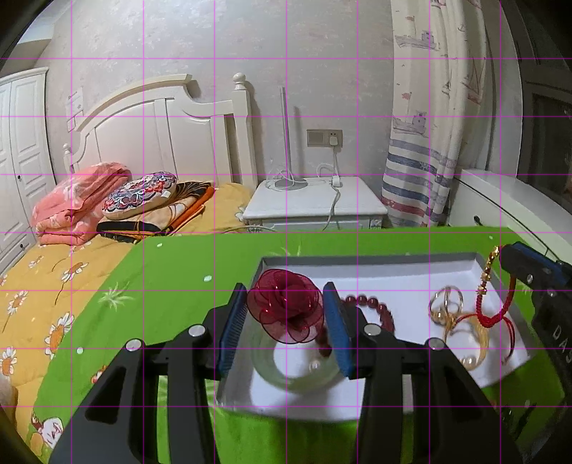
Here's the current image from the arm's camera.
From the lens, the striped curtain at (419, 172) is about 694 millimetres away.
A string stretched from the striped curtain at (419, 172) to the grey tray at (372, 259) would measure 664 millimetres.
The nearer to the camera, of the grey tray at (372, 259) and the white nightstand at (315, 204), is the grey tray.
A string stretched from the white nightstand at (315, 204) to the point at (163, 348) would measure 762 millimetres.
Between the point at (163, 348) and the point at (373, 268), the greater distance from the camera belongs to the point at (373, 268).
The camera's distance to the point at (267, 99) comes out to 905 millimetres.
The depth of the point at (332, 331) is 94 millimetres.
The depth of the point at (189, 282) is 260 millimetres.
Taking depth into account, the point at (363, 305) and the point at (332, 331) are 131 millimetres apart.
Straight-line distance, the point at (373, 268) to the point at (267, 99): 972 millimetres.
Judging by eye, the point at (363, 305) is 208 millimetres from the camera.
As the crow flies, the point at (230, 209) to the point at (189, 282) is 622 millimetres.
